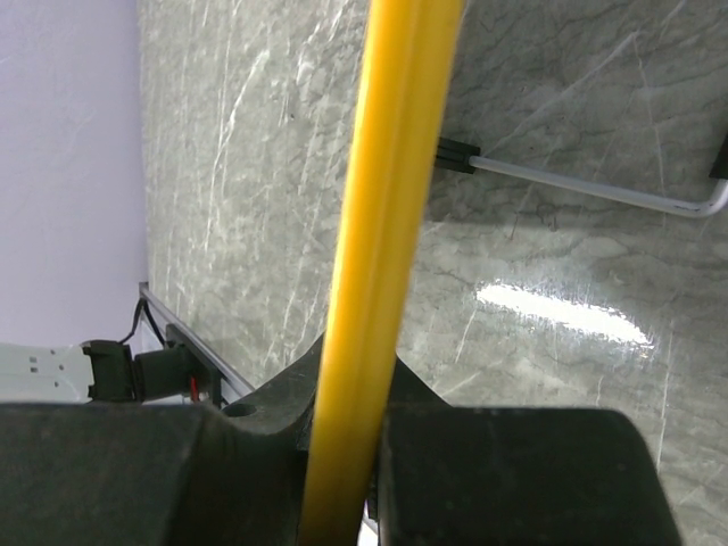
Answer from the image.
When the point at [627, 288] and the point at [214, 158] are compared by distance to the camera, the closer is the point at [627, 288].
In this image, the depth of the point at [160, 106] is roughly 63.6 cm.
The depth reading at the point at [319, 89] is 31.4 cm.
